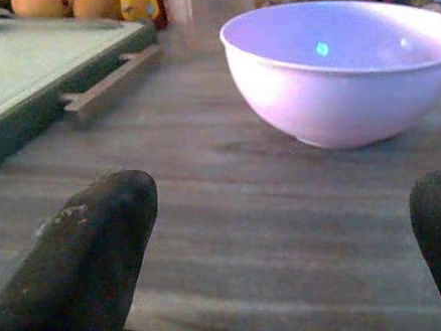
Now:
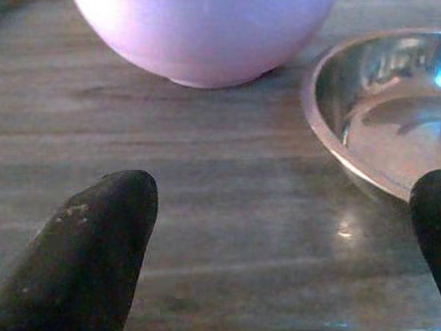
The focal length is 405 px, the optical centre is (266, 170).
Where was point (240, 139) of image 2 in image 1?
[370, 196]
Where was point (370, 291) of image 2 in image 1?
out of view
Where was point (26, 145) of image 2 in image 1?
[188, 190]
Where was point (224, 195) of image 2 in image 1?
[365, 245]
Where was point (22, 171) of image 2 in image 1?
[190, 212]
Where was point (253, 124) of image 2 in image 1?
[379, 183]
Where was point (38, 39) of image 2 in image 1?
[179, 99]
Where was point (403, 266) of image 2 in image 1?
out of view
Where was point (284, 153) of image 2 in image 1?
hidden
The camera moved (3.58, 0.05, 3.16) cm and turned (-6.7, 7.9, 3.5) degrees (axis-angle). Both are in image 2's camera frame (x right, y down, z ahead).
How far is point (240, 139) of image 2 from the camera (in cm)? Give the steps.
Same point in image 1: (370, 196)
Lens distortion: small
Without the rotation = (370, 196) rotated by (6.7, -7.9, -3.5) degrees = (312, 144)
Shift in x = 312 − 240 = 72 px
Pixels from centre = 312 − 266 = 46 px
Depth = (focal length × move right − pixels from centre × move ahead) ÷ shift = (405 × 3.58 − 46 × 3.16) ÷ 72 = (1449.9 − 145.36) ÷ 72 = 1304.54 ÷ 72 = 18.1 cm
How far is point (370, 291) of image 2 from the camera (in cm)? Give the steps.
Same point in image 1: out of view, so can't triangulate
Depth by eye ≈ 12.4 cm
